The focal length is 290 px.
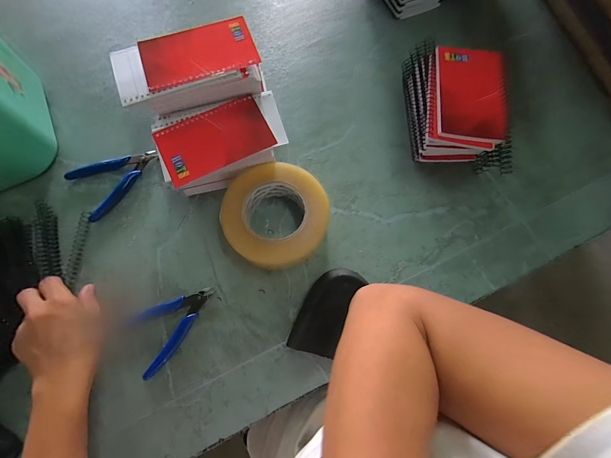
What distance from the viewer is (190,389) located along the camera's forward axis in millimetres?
344

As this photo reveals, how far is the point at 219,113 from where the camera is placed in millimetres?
355

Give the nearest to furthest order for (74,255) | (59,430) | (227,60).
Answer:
(59,430), (227,60), (74,255)

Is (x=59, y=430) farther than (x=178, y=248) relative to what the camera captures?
No

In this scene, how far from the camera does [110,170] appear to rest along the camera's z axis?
0.420 metres

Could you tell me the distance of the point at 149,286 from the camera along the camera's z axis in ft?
1.225

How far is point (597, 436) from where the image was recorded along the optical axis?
0.426ft

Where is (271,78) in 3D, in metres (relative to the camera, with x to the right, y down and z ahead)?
(-0.054, -0.244, 0.466)

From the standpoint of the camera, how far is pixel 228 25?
0.353m

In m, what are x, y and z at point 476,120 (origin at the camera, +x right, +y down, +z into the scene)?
(0.203, -0.128, 0.342)

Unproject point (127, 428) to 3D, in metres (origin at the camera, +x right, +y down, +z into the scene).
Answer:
(-0.207, 0.231, 0.333)

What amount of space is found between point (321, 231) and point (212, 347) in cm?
19.7

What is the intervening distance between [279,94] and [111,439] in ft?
1.665

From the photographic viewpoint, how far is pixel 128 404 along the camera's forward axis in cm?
34.0

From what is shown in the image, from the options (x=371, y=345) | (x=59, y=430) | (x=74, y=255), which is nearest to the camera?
(x=371, y=345)

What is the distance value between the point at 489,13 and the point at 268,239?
578mm

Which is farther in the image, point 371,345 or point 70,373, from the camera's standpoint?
point 70,373

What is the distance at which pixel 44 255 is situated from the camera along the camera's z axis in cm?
37.4

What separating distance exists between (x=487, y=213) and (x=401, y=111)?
0.199 m

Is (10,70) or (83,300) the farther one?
(10,70)

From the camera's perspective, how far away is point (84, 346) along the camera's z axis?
0.294 m

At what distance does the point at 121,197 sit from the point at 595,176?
2.213 feet

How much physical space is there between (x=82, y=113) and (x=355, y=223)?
44.7 centimetres
